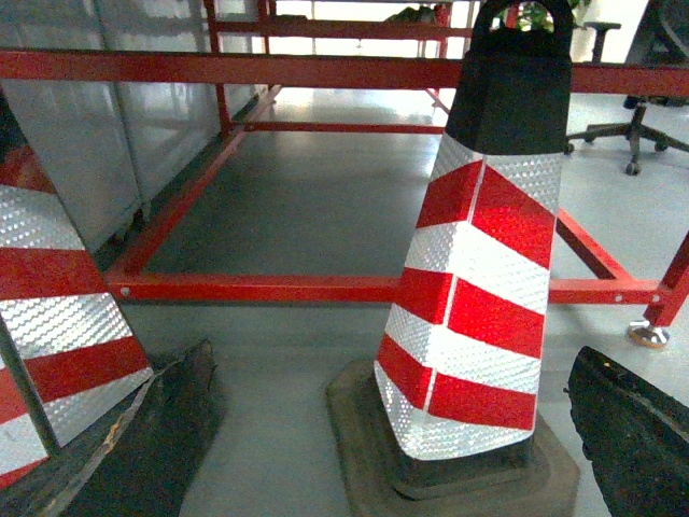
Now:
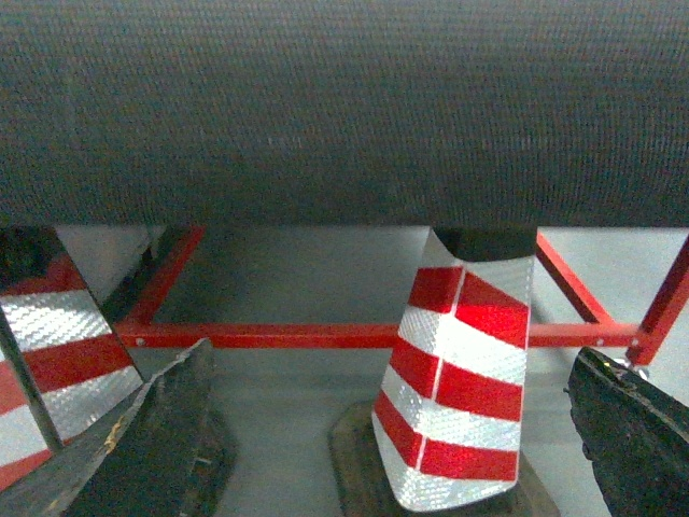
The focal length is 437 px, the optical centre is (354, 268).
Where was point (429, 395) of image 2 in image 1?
[440, 322]
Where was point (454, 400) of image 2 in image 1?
[469, 326]
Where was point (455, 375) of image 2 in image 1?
[471, 296]
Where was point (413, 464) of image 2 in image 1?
[421, 405]
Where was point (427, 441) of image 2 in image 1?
[437, 376]
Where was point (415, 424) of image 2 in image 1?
[423, 358]
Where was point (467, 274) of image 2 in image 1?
[487, 169]
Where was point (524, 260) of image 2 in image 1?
[552, 156]
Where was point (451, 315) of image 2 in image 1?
[467, 222]
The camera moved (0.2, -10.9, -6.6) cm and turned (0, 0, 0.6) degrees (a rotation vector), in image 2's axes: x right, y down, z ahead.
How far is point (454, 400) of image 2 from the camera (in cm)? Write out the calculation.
Same point in image 1: (469, 326)
Lens distortion: small
Corrected for the turn = (469, 326) rotated by (0, 0, -0.6) degrees = (470, 325)
Shift in y = 325 − 400 = -75 px
Pixels from centre = 325 − 268 = 57 px
Depth = (focal length × move down − pixels from centre × move ahead) / shift = (437 × (-10.9) − 57 × (-6.6)) / (-75) = (-4763.3 − (-376.2)) / (-75) = -4387.1 / (-75) = 58.5 cm
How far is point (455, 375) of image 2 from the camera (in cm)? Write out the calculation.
Same point in image 1: (471, 296)
Lens distortion: small
Corrected for the turn = (471, 296) rotated by (0, 0, -0.6) degrees = (471, 295)
Shift in y = 295 − 375 = -80 px
Pixels from centre = 295 − 268 = 27 px
Depth = (focal length × move down − pixels from centre × move ahead) / shift = (437 × (-10.9) − 27 × (-6.6)) / (-80) = (-4763.3 − (-178.2)) / (-80) = -4585.1 / (-80) = 57.3 cm
